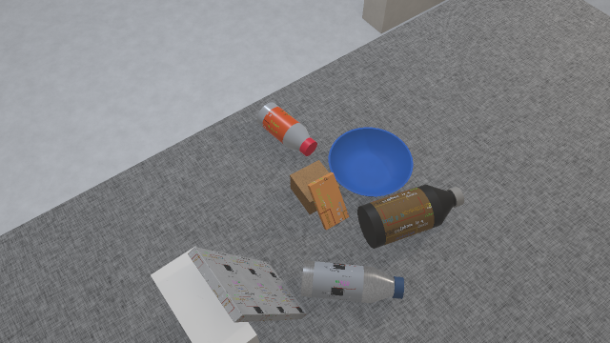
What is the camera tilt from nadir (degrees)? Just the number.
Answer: 34
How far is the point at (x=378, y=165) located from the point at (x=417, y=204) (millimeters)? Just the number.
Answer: 134
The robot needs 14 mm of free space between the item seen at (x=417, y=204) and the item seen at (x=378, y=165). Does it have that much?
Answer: Nope
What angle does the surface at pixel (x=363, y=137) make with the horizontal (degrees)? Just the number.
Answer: 49
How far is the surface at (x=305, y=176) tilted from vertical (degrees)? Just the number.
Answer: 90
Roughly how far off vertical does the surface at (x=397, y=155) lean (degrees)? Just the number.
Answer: 45
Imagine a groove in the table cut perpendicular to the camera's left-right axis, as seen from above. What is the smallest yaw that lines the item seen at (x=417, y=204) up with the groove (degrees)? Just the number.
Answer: 70
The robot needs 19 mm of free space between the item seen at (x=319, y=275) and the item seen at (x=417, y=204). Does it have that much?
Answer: Yep
